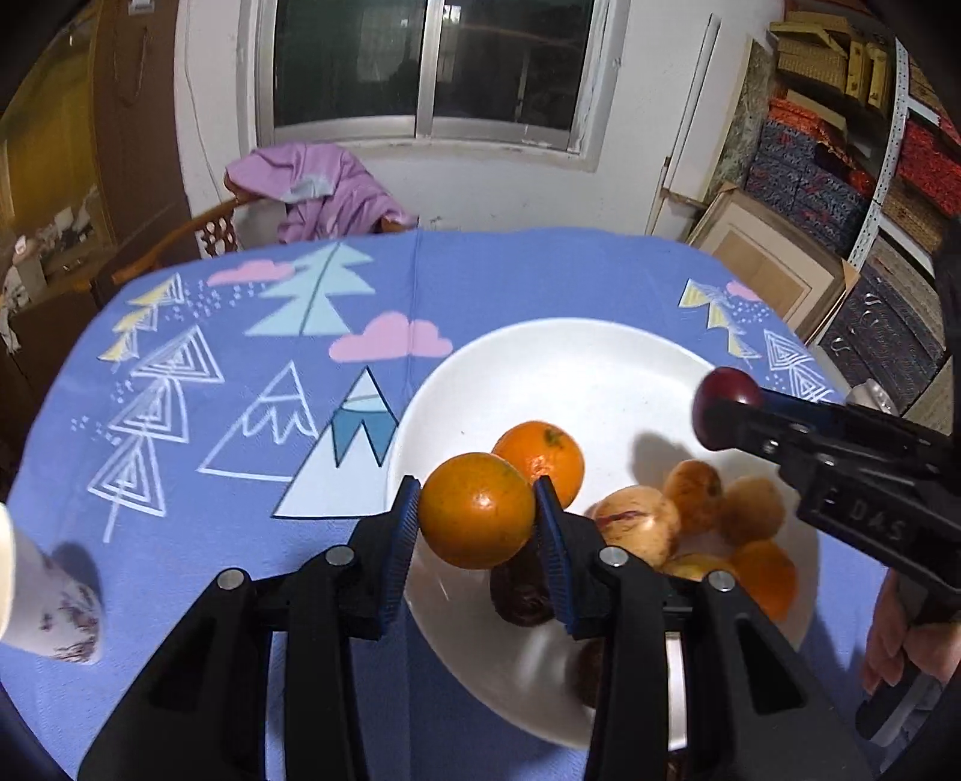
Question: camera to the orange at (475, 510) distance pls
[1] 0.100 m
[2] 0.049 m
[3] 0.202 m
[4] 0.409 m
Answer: [1]

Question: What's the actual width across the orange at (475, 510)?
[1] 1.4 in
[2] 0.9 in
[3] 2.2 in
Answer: [1]

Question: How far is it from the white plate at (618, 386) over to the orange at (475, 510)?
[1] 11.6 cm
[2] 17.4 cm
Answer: [2]

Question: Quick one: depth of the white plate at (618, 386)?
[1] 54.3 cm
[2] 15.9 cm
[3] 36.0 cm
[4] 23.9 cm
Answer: [4]

